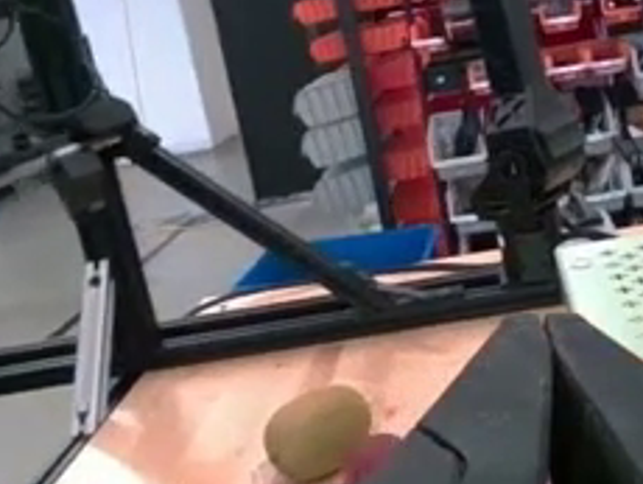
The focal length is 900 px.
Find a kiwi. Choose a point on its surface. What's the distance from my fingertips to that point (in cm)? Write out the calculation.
Where the fingertips would meet: pixel (535, 347), depth: about 10.9 cm
Kiwi: pixel (317, 429), depth: about 55.7 cm
Forward = object depth - fingertip depth = 55.7 - 10.9 = 44.8 cm
Right of the fingertips: about -9.1 cm
Down from the fingertips: about 12.7 cm
Straight-line distance = sqrt(forward^2 + right^2 + down^2) = sqrt(44.8^2 + (-9.1)^2 + 12.7^2) = 47.4 cm
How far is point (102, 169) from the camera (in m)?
0.754
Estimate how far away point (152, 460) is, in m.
0.632
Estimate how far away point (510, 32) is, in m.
0.738
